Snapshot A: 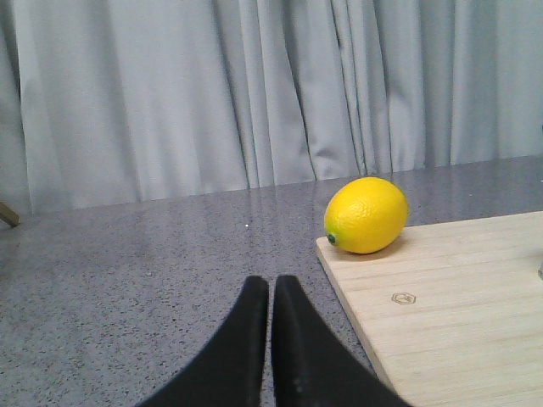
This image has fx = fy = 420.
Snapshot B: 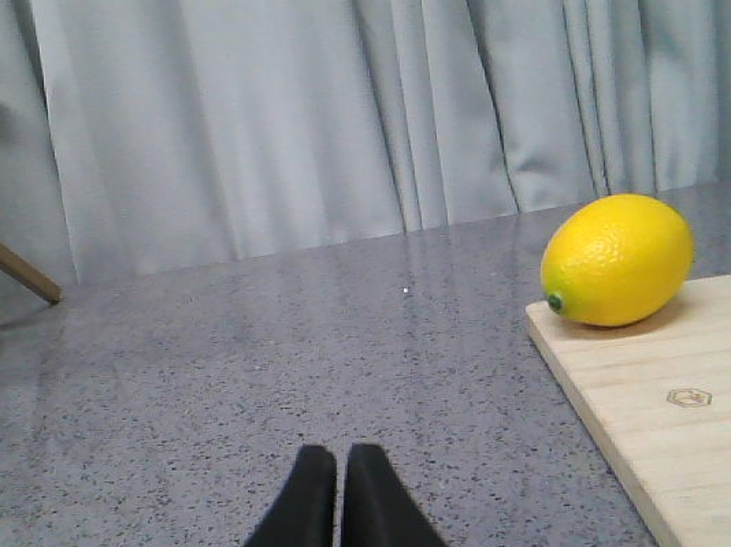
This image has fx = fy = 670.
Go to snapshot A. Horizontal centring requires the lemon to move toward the left.
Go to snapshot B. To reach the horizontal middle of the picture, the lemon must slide left.
